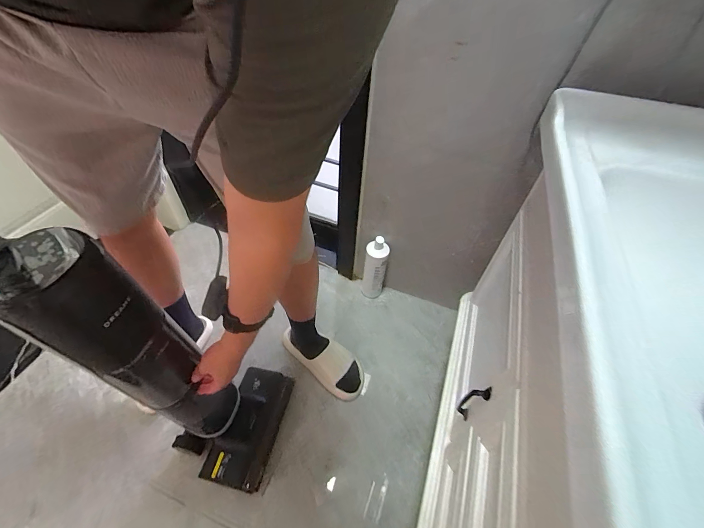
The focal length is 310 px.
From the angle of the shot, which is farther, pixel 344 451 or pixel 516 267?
pixel 344 451

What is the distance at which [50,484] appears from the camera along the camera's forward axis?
2.577 ft

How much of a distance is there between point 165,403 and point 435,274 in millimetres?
806

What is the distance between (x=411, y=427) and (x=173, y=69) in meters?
0.94

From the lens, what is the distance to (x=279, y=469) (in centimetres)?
81.5

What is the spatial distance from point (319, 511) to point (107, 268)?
735mm

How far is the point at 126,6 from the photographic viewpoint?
335 millimetres

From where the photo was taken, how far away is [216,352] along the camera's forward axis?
537mm

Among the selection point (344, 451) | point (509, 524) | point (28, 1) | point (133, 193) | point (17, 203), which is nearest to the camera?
point (509, 524)

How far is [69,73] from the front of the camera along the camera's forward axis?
1.258ft

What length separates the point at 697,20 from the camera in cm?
44.4

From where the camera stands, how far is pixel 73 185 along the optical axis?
519mm

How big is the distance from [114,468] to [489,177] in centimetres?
119.4

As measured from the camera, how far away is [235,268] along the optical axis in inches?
16.92

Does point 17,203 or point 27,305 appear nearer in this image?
point 27,305

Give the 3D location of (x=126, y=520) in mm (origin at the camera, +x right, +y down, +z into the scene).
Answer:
(-532, 605, 743)

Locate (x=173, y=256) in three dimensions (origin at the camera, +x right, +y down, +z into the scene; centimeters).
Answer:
(-45.4, -2.0, 80.1)

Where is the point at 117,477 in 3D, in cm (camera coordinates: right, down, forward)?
(-59.2, 54.0, 79.4)

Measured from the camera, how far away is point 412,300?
115.8cm

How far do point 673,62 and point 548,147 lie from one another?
0.28m

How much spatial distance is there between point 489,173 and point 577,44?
27.9cm

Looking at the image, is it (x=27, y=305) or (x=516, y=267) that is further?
(x=516, y=267)

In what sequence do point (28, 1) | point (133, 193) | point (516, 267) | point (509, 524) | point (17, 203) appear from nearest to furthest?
point (509, 524)
point (28, 1)
point (516, 267)
point (133, 193)
point (17, 203)
